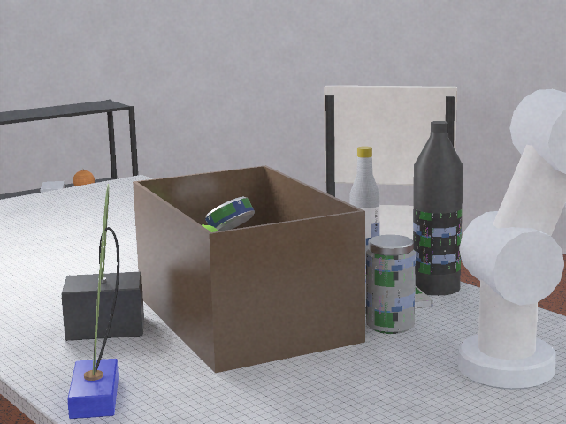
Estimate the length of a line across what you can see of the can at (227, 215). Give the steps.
Physical size ≈ 7.9 cm
Edge pixels: (210, 224), (251, 204)
Apparent size = √((251 - 210)² + (224 - 204)²) = 46 px
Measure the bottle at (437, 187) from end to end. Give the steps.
Physical size ≈ 31.6 cm
Edge pixels: (435, 295), (439, 121)
Apparent size = √((439 - 435)² + (295 - 121)²) = 174 px
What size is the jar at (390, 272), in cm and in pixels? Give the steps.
Physical size ≈ 16.1 cm
Edge pixels: (390, 235), (390, 333)
Apparent size = 333 - 235 = 98 px
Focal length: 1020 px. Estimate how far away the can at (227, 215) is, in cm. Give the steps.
Depth = focal length × physical size / apparent size = 1020 × 7.9 / 46 = 175.2 cm
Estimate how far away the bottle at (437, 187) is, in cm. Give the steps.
Depth = focal length × physical size / apparent size = 1020 × 31.6 / 174 = 185.2 cm
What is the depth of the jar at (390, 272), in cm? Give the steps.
Depth = focal length × physical size / apparent size = 1020 × 16.1 / 98 = 167.6 cm
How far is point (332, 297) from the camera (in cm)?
160.2
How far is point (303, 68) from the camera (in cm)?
429.5
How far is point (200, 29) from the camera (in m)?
4.341
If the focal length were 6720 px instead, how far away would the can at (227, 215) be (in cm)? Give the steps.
Depth = focal length × physical size / apparent size = 6720 × 7.9 / 46 = 1154.1 cm
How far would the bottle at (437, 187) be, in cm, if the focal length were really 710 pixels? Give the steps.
Depth = focal length × physical size / apparent size = 710 × 31.6 / 174 = 128.9 cm
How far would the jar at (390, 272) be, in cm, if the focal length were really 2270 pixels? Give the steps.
Depth = focal length × physical size / apparent size = 2270 × 16.1 / 98 = 372.9 cm
